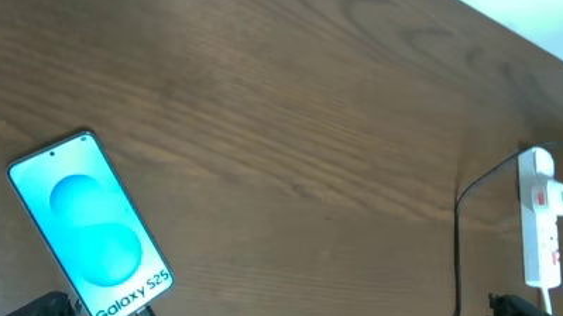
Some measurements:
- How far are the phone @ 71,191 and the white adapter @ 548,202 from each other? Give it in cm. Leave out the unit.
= 61.1
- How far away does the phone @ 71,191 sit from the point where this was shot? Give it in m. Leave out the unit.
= 0.352
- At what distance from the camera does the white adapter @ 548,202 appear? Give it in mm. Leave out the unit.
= 641
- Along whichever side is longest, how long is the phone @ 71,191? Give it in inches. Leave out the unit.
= 5.7
